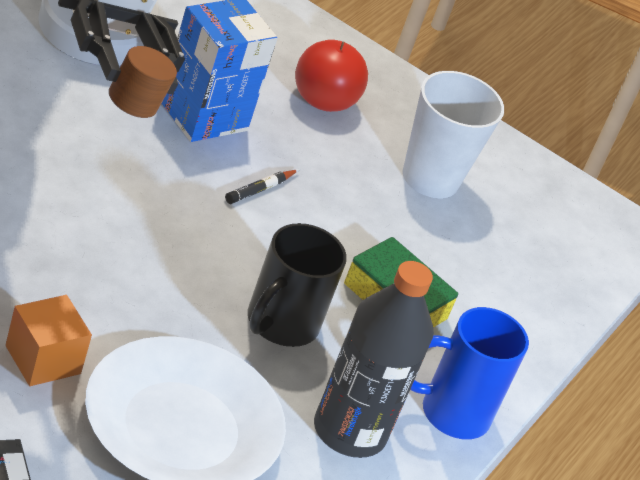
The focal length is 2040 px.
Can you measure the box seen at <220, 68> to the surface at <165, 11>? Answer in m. 0.23 m.
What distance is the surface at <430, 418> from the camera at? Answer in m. 1.87 m.
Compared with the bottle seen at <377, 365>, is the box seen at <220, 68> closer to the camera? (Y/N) N.
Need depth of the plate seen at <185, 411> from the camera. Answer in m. 1.80 m.
